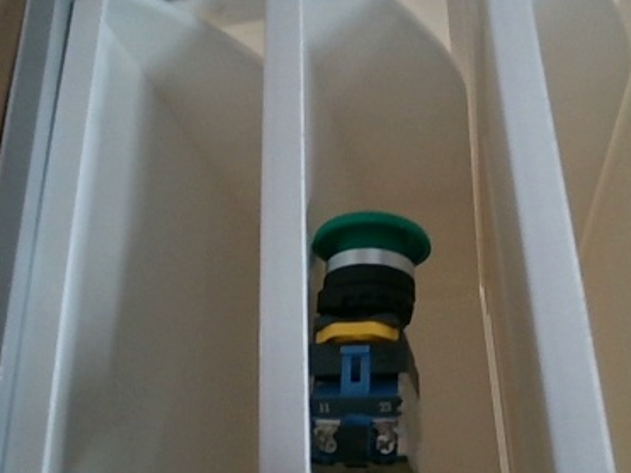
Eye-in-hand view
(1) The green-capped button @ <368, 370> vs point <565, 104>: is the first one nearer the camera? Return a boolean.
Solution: true
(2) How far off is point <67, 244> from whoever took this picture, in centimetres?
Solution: approx. 20.0 cm
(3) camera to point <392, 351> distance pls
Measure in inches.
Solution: approx. 7.0 in
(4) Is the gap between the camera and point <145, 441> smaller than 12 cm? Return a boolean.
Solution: false
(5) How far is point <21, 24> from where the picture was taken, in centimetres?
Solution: approx. 22.5 cm
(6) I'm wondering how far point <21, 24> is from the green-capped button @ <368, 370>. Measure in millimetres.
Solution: approx. 160 mm
